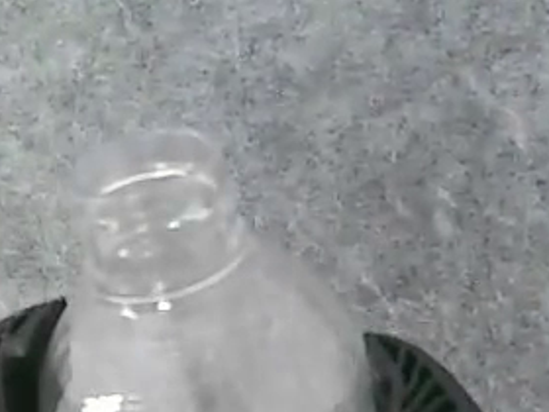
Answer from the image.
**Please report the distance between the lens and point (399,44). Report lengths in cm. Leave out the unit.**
26.4

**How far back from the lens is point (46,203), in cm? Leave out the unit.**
25.2

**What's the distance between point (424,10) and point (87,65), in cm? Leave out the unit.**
10.3

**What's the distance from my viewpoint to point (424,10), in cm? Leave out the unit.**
26.8

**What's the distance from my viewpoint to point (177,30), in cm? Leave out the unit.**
26.8

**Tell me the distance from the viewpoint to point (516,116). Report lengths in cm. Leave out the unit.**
25.6

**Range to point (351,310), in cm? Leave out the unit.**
24.0

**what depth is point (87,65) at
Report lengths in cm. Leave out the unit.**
26.6

